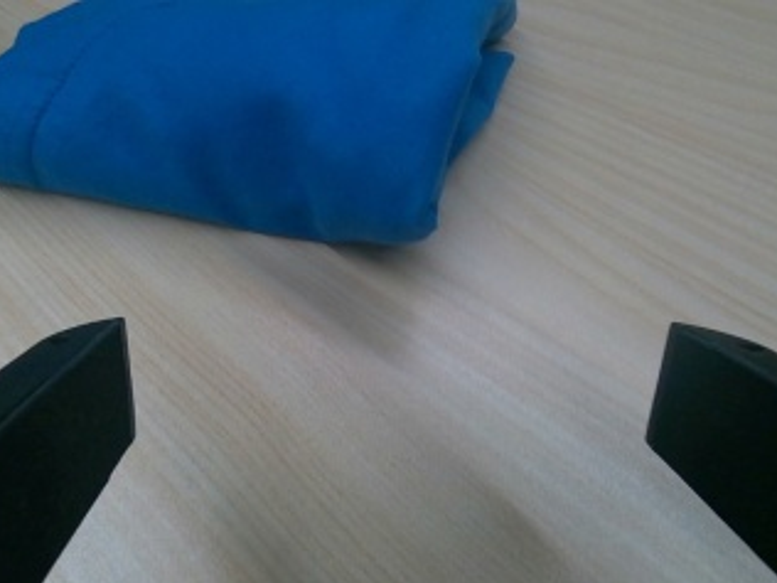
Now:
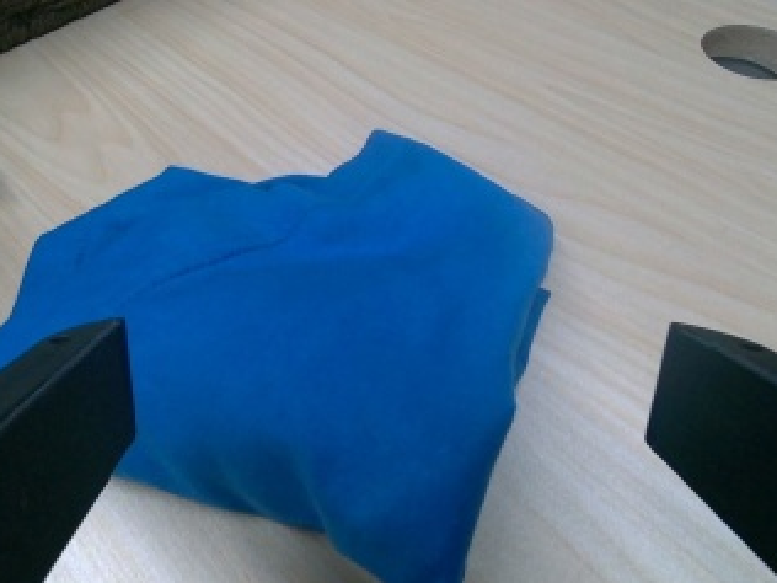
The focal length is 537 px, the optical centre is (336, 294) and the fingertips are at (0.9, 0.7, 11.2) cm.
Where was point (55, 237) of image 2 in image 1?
[37, 25]
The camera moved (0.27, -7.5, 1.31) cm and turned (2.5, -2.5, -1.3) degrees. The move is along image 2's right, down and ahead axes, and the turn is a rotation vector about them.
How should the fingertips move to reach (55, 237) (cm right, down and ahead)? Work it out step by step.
Same point in image 1: (37, 25)
Lens distortion: small
Without the rotation = (37, 25) rotated by (-2.5, 2.5, 1.3) degrees = (78, 53)
Shift in y = 53 − 237 = -184 px
Pixels from centre = 53 − 294 = -241 px
Depth = (focal length × move down − pixels from centre × move ahead) ÷ shift = (537 × (-7.5) − (-241) × 1.31) ÷ (-184) = (-4027.5 − (-315.71)) ÷ (-184) = -3711.79 ÷ (-184) = 20.2 cm
Right of the camera = (x − centre x) × depth ÷ focal length = (55 − 336) × 20.2 ÷ 537 = -10.6 cm
Down from the camera = (y − centre y) × depth ÷ focal length = (237 − 294) × 20.2 ÷ 537 = -2.1 cm
Offset = (right, down, depth) − fingertips = (-10.6, -2.1, 20.2) − (0.9, 0.7, 11.2) = (-11.5, -2.8, 9.0) cm
Between the fingers? no
